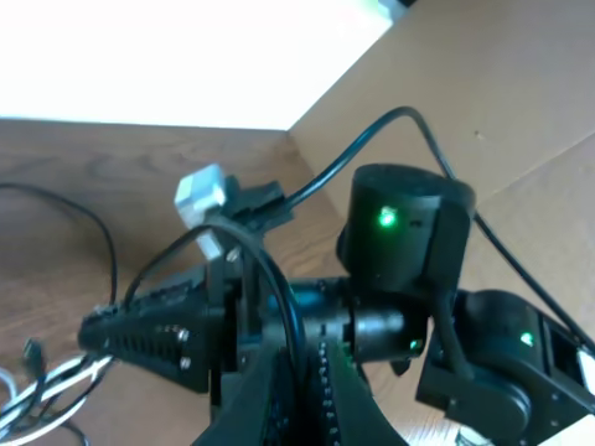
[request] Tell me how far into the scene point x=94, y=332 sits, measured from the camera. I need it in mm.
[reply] around 227 mm
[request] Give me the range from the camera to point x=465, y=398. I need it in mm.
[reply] around 206 mm
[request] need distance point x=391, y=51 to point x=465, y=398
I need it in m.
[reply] around 0.807 m
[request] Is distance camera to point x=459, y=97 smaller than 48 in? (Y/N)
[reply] Y
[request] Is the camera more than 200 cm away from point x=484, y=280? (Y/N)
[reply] N
